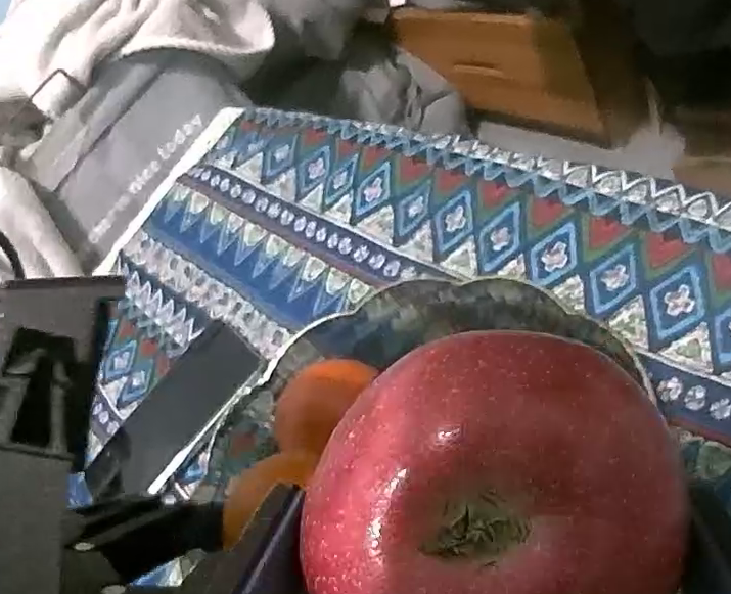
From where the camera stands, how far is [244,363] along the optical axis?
411mm

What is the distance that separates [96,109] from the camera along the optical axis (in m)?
0.540

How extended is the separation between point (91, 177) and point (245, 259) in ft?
0.695

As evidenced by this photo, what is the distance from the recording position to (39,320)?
12.5cm

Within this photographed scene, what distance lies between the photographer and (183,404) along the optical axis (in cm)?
41.9

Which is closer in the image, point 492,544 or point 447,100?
point 492,544

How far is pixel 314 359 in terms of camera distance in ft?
1.098

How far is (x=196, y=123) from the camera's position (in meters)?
0.601

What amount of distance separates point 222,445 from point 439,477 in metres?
0.317

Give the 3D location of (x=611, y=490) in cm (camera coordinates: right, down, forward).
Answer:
(3.4, 2.7, 8.0)

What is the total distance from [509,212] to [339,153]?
0.160 meters

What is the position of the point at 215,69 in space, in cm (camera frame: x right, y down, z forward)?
(-15.9, -22.8, 60.0)

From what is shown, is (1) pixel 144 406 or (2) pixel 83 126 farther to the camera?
(2) pixel 83 126

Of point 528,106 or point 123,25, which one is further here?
point 528,106

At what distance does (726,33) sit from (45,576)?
0.528m

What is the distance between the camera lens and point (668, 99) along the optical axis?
706mm

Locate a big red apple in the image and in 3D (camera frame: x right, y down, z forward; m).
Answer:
[493,535], at (0.017, 0.032, 0.080)

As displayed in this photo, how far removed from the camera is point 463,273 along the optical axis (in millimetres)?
359
